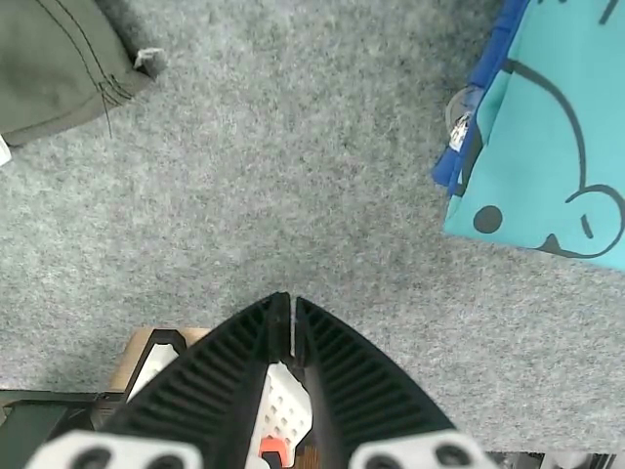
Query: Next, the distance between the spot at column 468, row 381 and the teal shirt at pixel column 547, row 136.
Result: ~0.156m
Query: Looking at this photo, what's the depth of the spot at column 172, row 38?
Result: ~0.171m
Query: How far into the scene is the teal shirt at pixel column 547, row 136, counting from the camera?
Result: ~0.146m
